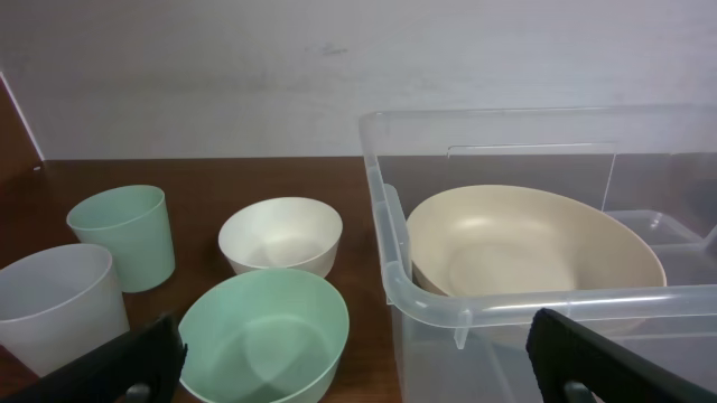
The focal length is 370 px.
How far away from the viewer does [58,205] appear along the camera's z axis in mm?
503

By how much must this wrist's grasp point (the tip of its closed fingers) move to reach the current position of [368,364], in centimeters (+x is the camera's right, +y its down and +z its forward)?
(0.7, 9.1, 18.3)

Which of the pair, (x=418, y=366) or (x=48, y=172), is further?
(x=48, y=172)

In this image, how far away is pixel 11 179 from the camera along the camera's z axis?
57.9 cm

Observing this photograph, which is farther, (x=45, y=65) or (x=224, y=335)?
(x=45, y=65)

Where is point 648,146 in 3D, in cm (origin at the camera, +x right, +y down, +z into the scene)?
(32.1, -6.3, 40.1)

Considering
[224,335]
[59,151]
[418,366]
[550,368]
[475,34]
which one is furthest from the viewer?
[59,151]

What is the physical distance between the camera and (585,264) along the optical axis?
0.340m

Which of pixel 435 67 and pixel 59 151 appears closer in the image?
pixel 435 67

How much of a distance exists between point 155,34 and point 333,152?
325 millimetres

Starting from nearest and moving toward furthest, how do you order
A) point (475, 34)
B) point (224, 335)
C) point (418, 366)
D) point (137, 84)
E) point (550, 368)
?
point (550, 368), point (418, 366), point (224, 335), point (475, 34), point (137, 84)

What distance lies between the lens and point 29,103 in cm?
59.8

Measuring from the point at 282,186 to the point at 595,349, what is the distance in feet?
1.633

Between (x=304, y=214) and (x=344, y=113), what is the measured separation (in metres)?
0.257

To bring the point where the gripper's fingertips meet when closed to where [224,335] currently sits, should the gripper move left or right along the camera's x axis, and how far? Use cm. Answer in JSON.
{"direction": "left", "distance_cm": 10.7}

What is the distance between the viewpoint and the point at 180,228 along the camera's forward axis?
0.444 meters

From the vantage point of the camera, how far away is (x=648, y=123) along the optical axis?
38.7 centimetres

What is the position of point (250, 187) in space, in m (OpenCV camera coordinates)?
(-0.162, -0.022, 0.537)

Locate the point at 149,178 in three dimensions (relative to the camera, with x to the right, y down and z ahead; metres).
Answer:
(-0.333, -0.038, 0.572)

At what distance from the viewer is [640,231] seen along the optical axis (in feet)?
1.364

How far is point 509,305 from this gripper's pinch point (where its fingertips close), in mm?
86

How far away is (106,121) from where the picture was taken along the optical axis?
612 mm

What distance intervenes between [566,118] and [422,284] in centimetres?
25.2

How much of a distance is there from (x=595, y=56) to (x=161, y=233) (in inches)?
25.06

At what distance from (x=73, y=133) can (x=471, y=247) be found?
2.233 feet

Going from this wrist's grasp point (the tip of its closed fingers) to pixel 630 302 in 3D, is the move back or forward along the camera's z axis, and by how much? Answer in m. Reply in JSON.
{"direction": "forward", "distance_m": 0.059}

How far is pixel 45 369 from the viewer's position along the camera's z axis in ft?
0.784
